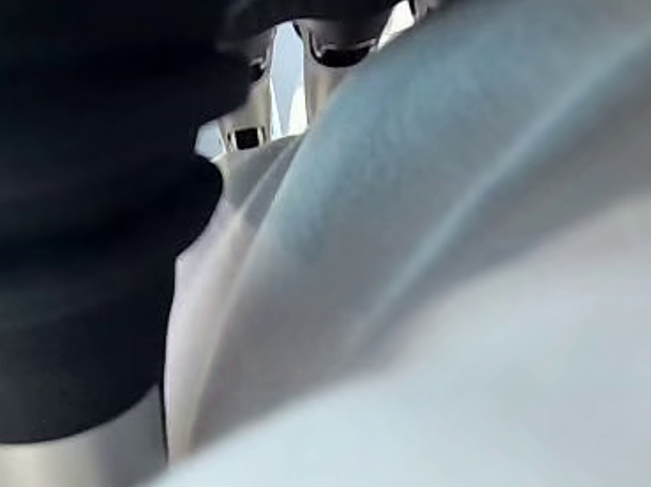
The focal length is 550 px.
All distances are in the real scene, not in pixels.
- how far between the point at x=133, y=209 and the point at x=531, y=404
- About 0.058 metres
- How far from the camera would you say the point at x=516, y=274 is?
- About 0.091 metres
- If I'm looking through this camera, how far away is the point at x=531, y=404?
- About 0.078 metres
- Camera-to-point at x=20, y=304 range?
- About 0.060 metres
- Hey, which is nearer the camera, the point at x=18, y=383 or the point at x=590, y=163?
- The point at x=18, y=383
- How far away does the point at x=133, y=209 sit from the point where this was shot?
- About 0.066 metres
